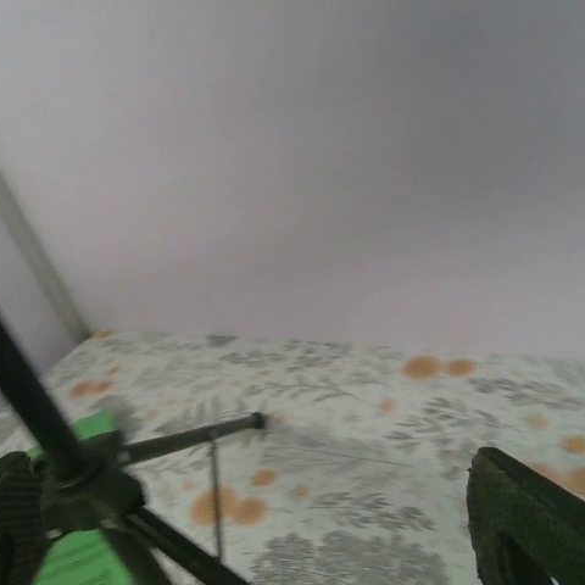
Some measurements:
How much lateral travel brings the tool tip in line with the tripod leg seen at [200, 560]?
Answer: left: 26 mm
Report the depth value at the tripod leg seen at [200, 560].
Answer: 240 mm
